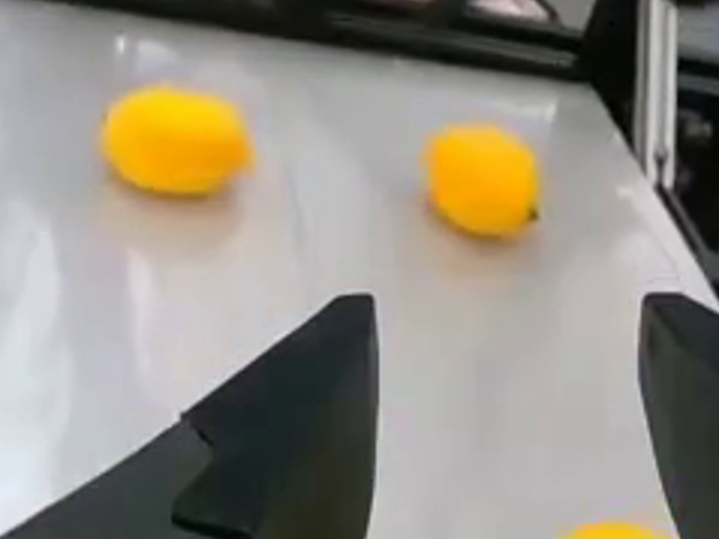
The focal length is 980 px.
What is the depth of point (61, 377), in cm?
36.2
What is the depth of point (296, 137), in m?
0.547
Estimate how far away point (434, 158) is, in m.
0.501
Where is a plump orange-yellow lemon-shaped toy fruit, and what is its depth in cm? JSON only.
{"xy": [482, 170], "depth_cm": 49.0}
